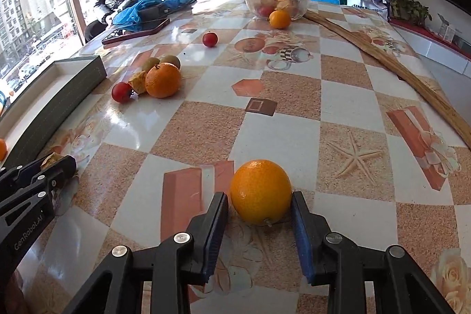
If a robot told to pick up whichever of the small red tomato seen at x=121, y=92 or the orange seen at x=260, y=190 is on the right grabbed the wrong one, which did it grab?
the small red tomato
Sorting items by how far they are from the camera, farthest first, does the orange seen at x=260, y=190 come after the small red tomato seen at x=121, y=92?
yes
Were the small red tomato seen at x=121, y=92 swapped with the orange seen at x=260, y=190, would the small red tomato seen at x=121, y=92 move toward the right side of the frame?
yes
